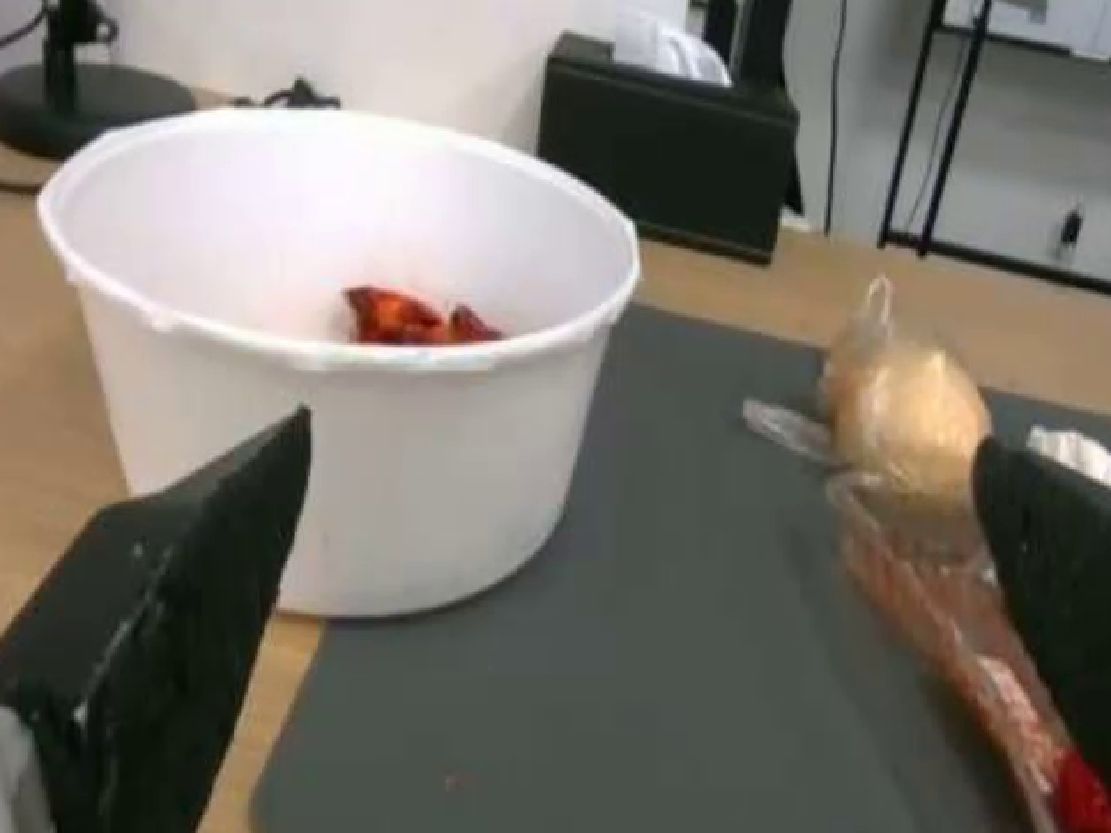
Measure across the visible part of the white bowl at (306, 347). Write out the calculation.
Actual size ≈ 18.0 cm
Opposite edges: (66, 269), (581, 438)
Apparent size = sqrt((581 - 66)^2 + (438 - 269)^2) = 542 px
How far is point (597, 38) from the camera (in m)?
0.770
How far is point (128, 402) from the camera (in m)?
0.292
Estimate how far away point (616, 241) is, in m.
0.374
